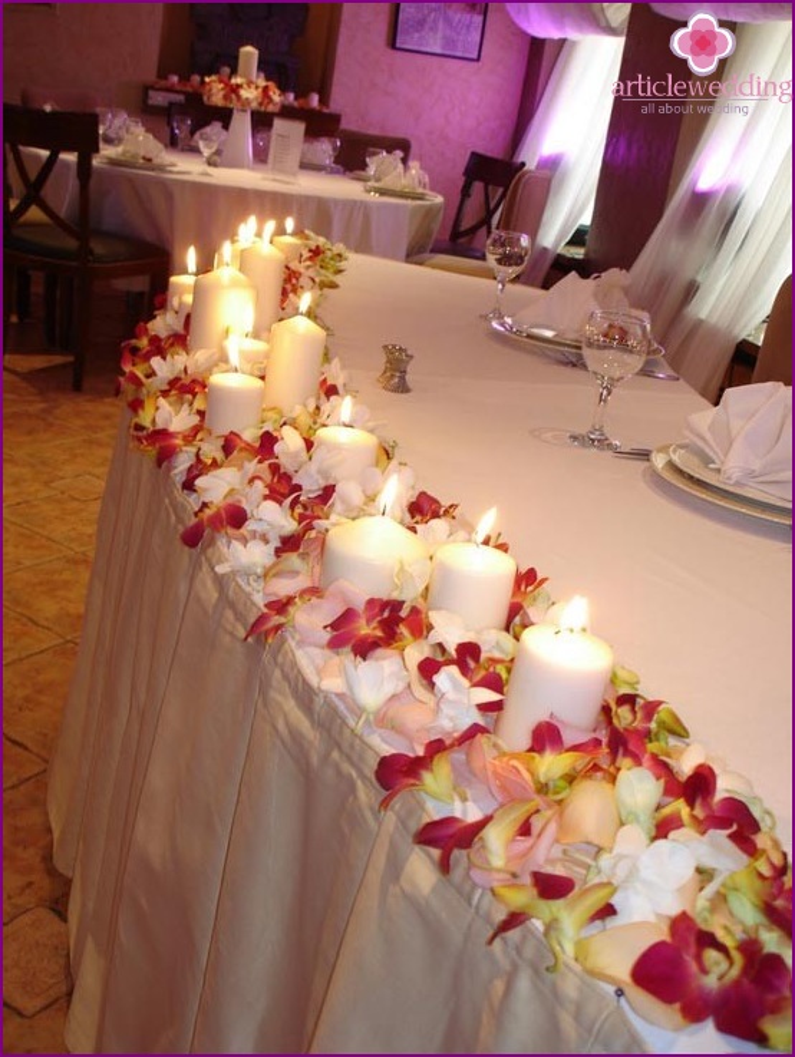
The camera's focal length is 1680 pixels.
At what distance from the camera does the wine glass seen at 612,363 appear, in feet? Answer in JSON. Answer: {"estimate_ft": 6.7}
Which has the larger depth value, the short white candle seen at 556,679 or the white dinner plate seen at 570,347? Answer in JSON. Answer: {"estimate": "white dinner plate"}
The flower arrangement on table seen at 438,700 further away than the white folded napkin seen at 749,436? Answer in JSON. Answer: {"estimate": false}
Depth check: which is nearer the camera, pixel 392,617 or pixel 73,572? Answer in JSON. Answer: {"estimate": "pixel 392,617"}
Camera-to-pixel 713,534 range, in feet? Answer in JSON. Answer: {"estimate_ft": 6.0}
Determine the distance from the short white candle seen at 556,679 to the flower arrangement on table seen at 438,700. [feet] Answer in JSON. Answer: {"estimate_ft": 0.3}
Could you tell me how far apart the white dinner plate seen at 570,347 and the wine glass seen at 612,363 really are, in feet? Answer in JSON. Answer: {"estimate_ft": 1.7}
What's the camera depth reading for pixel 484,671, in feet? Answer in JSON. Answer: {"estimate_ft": 4.6}
